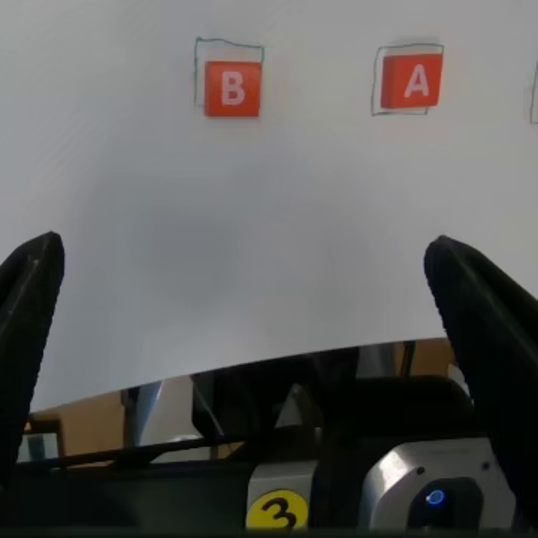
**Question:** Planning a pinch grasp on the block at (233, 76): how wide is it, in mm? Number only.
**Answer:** 30

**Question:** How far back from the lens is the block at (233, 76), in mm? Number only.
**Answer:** 266

